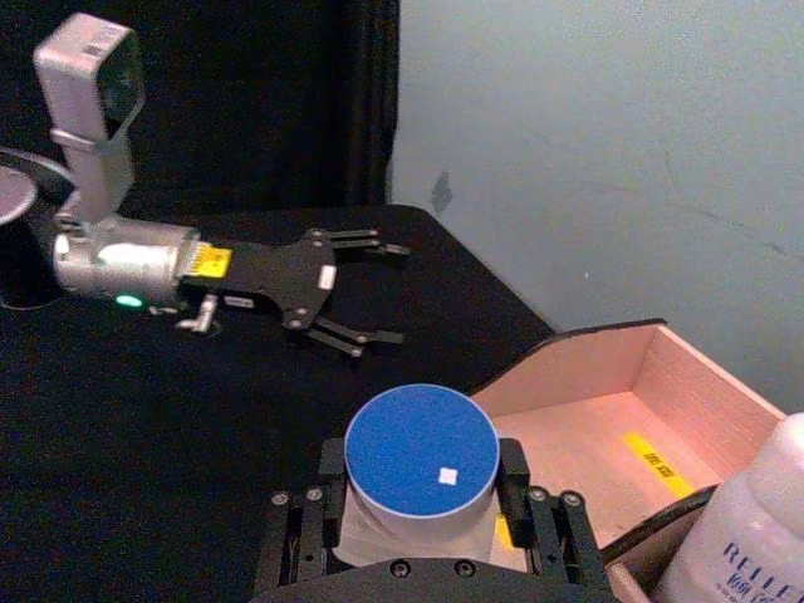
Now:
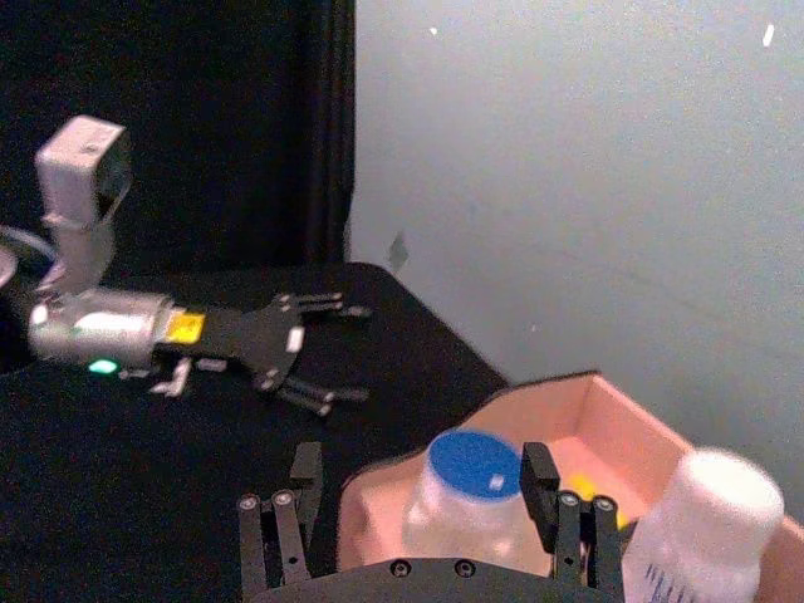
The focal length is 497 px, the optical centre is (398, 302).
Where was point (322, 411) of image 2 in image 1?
[354, 353]
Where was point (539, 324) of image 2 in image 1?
[593, 270]
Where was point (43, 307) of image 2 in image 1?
[64, 236]
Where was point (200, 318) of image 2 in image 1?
[226, 253]
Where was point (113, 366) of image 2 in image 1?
[139, 300]
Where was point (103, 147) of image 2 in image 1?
[107, 49]
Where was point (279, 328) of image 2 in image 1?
[310, 265]
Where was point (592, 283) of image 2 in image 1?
[658, 223]
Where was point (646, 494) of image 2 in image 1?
[715, 460]
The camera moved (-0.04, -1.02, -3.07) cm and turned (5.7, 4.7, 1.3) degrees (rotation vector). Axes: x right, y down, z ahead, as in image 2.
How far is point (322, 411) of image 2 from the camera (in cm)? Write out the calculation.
In image 1: (354, 353)
Lens distortion: small
With the camera's turn undone = (354, 353) rotated by (-5.7, -4.7, -1.3) degrees = (313, 406)
Parallax in x = 313 - 322 = -9 px, too small to triangulate
Estimated depth ≈ 33.1 cm
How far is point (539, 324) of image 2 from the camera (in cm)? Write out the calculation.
In image 1: (593, 270)
Lens distortion: small
With the camera's turn undone = (593, 270) rotated by (-5.7, -4.7, -1.3) degrees = (547, 316)
Parallax in x = 547 - 539 = 8 px, too small to triangulate
Estimated depth ≈ 53.4 cm
